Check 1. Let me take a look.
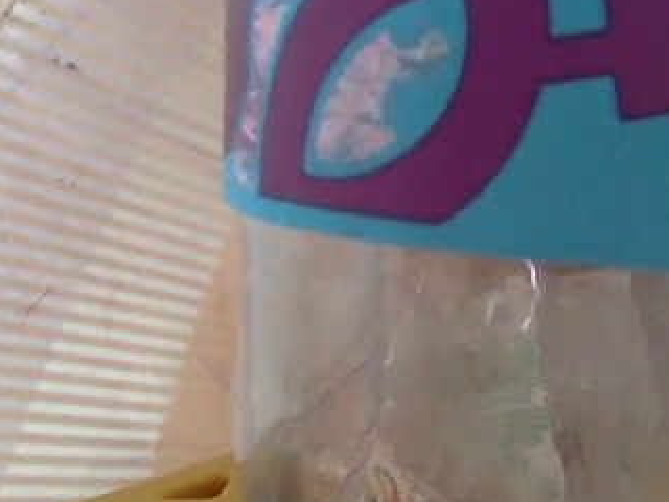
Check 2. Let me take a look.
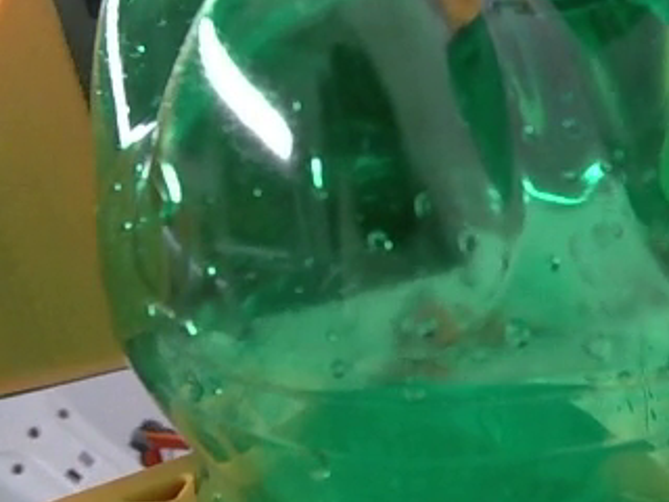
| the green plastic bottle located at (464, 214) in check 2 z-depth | 0.057 m |
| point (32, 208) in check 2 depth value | 0.090 m |
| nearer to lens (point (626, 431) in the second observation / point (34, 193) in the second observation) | point (626, 431) in the second observation |
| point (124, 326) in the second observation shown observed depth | 0.069 m |
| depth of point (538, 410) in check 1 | 0.060 m |
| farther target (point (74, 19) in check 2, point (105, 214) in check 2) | point (74, 19) in check 2 |
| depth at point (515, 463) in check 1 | 0.060 m |
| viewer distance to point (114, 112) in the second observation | 0.068 m |
